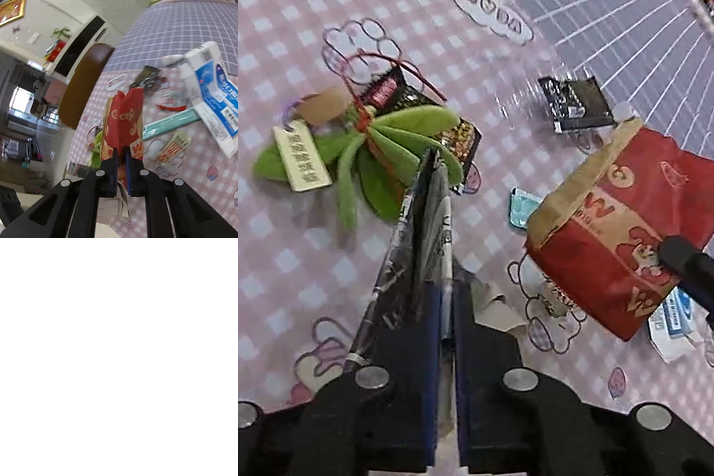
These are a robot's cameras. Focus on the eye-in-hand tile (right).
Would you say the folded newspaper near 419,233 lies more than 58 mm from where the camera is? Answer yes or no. Yes
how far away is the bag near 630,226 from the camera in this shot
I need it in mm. Approx. 219 mm
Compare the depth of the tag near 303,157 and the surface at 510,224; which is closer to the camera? The tag near 303,157
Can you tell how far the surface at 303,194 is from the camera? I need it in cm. Approx. 23.2 cm
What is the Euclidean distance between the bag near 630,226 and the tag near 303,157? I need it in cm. Approx. 18.4 cm
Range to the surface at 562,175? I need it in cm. Approx. 36.0 cm
